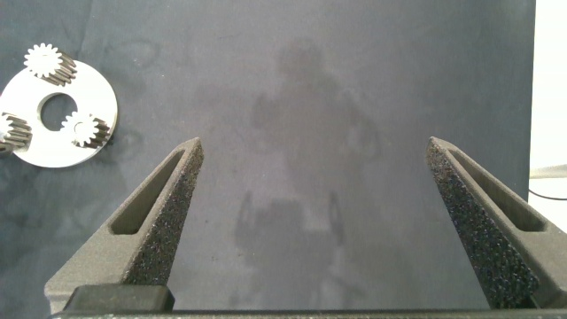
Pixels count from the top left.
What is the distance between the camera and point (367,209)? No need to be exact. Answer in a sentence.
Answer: Point (367,209) is at a depth of 37 centimeters.
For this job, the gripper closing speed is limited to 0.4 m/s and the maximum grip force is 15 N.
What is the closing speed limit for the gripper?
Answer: 0.4 m/s
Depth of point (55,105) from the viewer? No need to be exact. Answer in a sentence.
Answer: Point (55,105) sits 36 centimeters from the camera.
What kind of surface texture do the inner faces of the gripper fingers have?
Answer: They have a rough, grainy, speckled texture.
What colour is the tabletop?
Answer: The tabletop is dark grey.
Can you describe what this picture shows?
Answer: Two open gripper fingers are held above a dark surface, with a pale ring-shaped plate carrying three small metal gears at the upper left.
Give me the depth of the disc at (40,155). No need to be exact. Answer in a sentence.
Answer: The range from the camera to the disc at (40,155) is 35 centimeters.
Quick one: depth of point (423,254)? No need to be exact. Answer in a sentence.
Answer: The distance from the camera to point (423,254) is 36 centimeters.
